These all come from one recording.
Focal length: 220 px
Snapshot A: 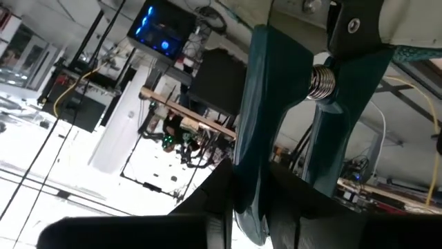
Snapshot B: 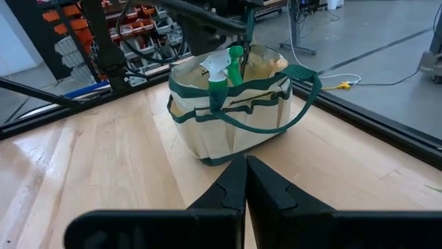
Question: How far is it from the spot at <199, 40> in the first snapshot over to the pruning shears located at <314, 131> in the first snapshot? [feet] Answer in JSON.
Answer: {"value_ft": 7.8}

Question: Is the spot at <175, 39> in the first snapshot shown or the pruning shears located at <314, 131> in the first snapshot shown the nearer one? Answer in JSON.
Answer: {"value": "pruning shears located at <314, 131> in the first snapshot shown"}

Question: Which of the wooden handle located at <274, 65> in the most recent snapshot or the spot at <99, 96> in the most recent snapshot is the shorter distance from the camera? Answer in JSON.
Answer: {"value": "wooden handle located at <274, 65> in the most recent snapshot"}

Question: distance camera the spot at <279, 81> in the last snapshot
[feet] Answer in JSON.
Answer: {"value_ft": 1.0}

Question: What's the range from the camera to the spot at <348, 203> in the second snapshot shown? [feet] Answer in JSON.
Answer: {"value_ft": 0.9}

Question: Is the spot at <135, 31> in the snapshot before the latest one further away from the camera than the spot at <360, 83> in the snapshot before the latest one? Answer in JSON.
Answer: {"value": true}

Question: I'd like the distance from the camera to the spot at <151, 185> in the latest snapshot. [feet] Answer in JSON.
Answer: {"value_ft": 1.2}

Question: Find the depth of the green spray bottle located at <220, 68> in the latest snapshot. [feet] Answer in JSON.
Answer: {"value_ft": 1.1}

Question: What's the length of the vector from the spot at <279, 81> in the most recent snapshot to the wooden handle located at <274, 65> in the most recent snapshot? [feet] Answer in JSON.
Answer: {"value_ft": 0.1}

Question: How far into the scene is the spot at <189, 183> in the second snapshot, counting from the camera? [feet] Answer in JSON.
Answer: {"value_ft": 1.1}

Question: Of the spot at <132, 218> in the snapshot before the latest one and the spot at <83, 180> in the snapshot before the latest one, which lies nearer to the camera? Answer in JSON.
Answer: {"value": "spot at <132, 218> in the snapshot before the latest one"}

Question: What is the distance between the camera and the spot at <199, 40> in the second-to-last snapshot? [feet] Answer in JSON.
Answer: {"value_ft": 7.5}

